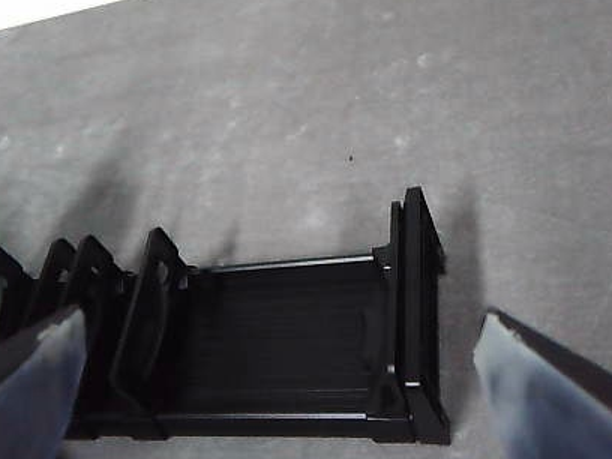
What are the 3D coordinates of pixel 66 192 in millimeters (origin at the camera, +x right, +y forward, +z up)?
(-214, 598, 33)

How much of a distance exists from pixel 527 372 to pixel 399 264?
0.25m

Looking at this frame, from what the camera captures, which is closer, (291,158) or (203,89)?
(291,158)

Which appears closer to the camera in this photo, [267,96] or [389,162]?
[389,162]

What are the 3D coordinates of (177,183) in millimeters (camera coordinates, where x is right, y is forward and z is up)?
(-107, 560, 38)

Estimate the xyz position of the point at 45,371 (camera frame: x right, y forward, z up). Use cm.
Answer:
(-4.2, 10.8, -2.3)

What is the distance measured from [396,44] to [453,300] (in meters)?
0.25

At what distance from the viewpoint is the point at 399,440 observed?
0.38 metres

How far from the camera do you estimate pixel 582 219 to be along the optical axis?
1.390 ft

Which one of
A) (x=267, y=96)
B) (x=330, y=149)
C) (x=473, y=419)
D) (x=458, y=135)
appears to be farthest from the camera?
(x=267, y=96)

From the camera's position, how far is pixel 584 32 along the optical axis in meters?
0.51

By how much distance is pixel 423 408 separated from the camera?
1.118 ft

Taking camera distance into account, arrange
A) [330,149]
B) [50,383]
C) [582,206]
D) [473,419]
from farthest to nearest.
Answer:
[330,149] → [582,206] → [473,419] → [50,383]

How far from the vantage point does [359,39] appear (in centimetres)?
58.7

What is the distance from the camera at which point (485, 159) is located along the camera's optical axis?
1.552 feet

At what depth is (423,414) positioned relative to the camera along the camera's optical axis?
34.7cm

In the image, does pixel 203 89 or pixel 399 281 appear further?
pixel 203 89

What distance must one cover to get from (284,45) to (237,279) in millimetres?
255

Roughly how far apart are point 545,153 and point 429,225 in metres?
0.12

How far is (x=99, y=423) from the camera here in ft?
1.42

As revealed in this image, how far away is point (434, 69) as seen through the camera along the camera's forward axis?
537 millimetres

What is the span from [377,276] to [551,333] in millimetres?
105

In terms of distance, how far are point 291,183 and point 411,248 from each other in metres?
0.18
